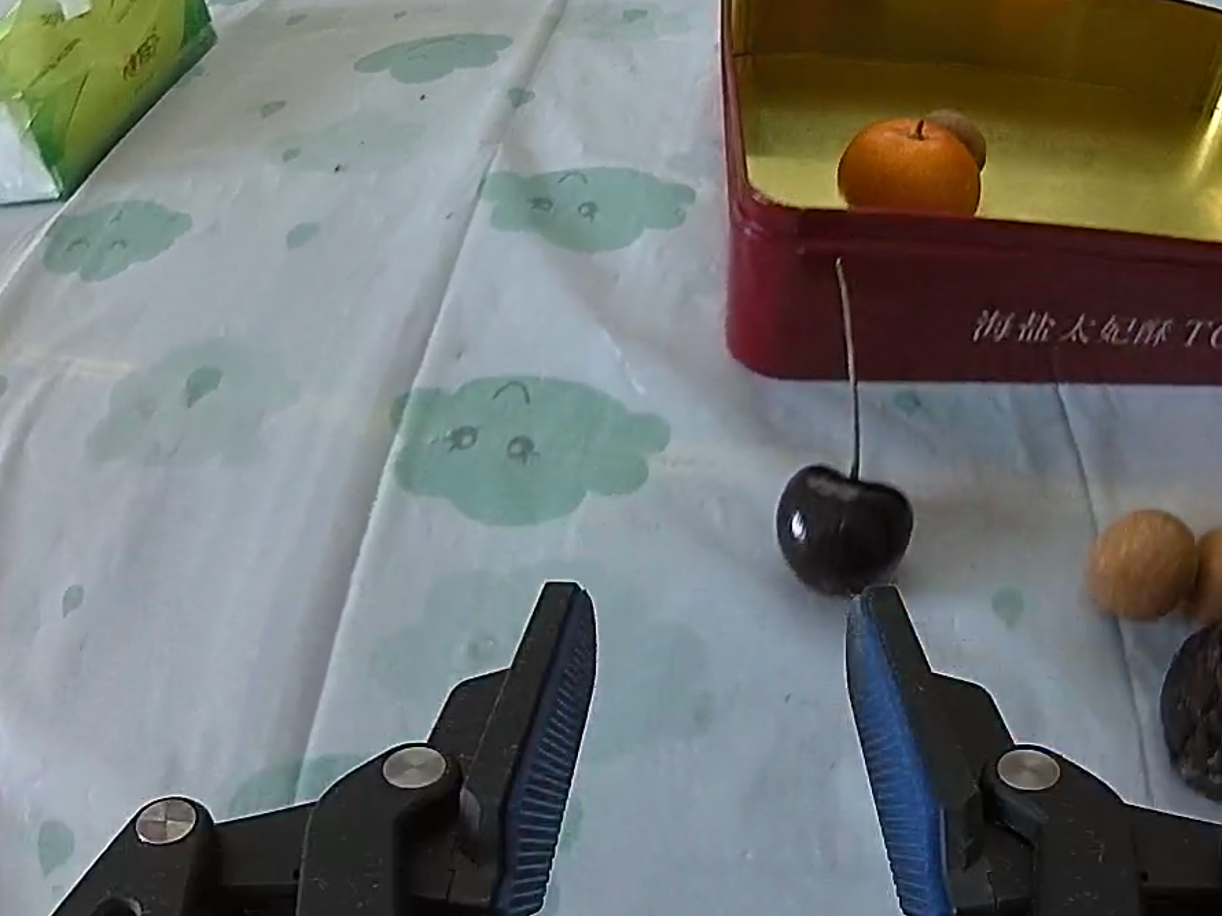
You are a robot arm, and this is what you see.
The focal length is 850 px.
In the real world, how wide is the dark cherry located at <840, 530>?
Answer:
Roughly 2.7 centimeters
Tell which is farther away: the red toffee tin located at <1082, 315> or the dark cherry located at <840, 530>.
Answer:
The red toffee tin
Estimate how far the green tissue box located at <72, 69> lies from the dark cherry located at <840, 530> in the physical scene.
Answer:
Roughly 34.6 centimeters
